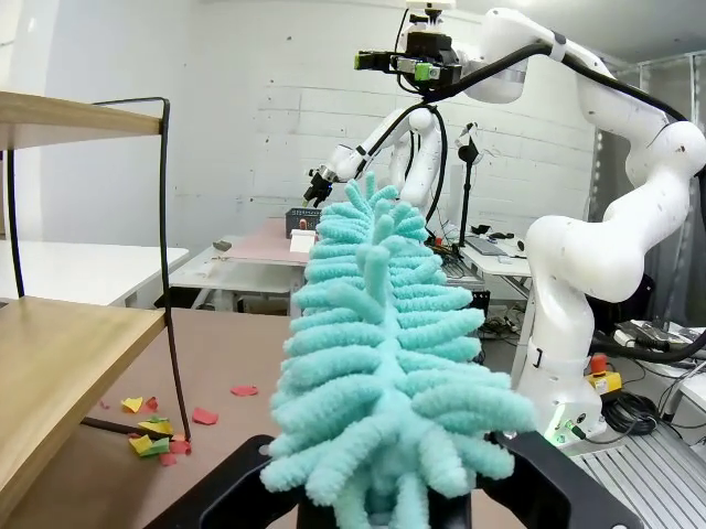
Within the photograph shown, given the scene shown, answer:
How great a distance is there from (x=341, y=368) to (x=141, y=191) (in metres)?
2.685

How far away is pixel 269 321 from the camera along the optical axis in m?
0.753

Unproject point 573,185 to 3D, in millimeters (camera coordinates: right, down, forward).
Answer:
(2156, -836, 3471)

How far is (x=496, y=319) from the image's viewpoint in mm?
3145

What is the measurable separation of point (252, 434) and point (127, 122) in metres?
0.354

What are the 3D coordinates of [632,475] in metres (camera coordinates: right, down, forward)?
(0.493, 0.362, 0.515)

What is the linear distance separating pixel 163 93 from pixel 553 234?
2828mm

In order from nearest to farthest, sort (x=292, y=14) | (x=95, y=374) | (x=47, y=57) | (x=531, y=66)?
(x=95, y=374)
(x=47, y=57)
(x=292, y=14)
(x=531, y=66)

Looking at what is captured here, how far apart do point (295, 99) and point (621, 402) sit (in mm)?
3073

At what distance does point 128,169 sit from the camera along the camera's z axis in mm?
2118

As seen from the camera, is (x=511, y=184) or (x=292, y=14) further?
(x=511, y=184)

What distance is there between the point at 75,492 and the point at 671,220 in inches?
35.29

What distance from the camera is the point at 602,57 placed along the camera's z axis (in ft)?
9.591

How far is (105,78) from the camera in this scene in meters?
1.686

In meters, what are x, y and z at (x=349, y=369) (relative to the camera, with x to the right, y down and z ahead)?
(-0.001, 0.024, 0.093)

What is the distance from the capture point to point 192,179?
3123 mm

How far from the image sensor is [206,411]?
0.458 meters

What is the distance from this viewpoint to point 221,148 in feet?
10.145

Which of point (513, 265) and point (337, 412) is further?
point (513, 265)

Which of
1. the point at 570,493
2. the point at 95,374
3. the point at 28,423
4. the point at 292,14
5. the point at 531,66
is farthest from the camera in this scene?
the point at 531,66

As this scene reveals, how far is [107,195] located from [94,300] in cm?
146.4

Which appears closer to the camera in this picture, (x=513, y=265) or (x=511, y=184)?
(x=513, y=265)

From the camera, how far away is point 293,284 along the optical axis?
1747 millimetres
